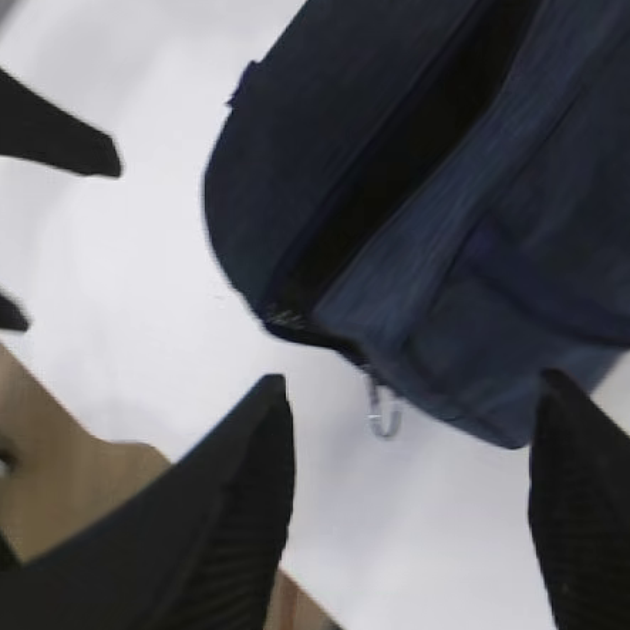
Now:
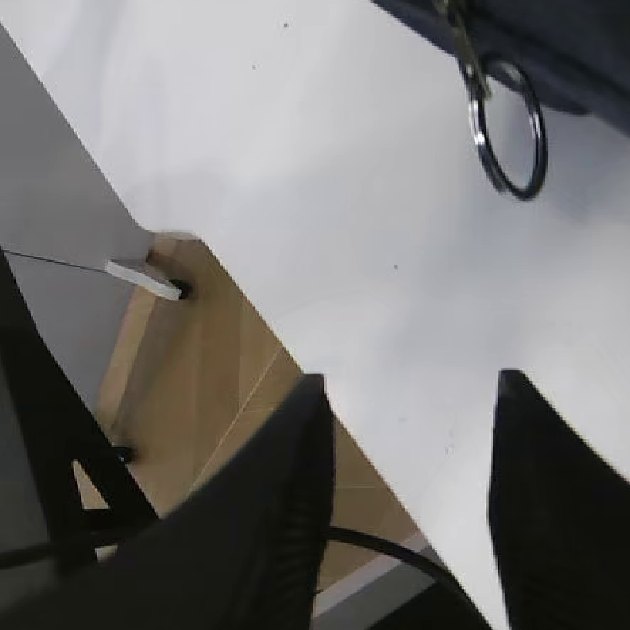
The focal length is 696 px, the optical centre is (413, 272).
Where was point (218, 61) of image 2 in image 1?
[99, 232]
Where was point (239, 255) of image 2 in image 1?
[120, 386]
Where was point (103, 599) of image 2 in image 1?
on the gripper
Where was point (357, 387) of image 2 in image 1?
hidden
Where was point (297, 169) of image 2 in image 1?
[172, 332]
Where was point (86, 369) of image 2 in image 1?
out of view
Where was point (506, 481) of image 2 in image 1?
on the gripper
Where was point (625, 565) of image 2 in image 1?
on the gripper
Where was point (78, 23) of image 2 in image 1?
out of view
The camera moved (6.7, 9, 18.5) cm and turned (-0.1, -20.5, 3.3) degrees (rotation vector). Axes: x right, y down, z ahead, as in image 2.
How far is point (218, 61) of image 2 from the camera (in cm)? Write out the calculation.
Same point in image 1: (99, 232)
Lens distortion: small
With the camera's turn undone = (99, 232) rotated by (0.1, 20.5, -3.3) degrees = (365, 244)
Shift in y = 244 - 61 = 183 px
Pixels from centre = 244 - 272 = -28 px
Depth = (focal length · move down - pixels from centre · move ahead) / shift = (696 · 9 - (-28) · 18.5) / 183 = (6264 - (-518)) / 183 = 6782 / 183 = 37.1 cm
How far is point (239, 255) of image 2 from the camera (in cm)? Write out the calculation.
Same point in image 1: (120, 386)
Lens distortion: small
With the camera's turn undone = (120, 386) rotated by (0.1, 20.5, -3.3) degrees = (391, 385)
Shift in x = 391 - 239 = 152 px
Pixels from centre = 391 - 413 = -22 px
Depth = (focal length · move right - pixels from centre · move ahead) / shift = (696 · 6.7 - (-22) · 18.5) / 152 = (4663.2 - (-407)) / 152 = 5070.2 / 152 = 33.4 cm
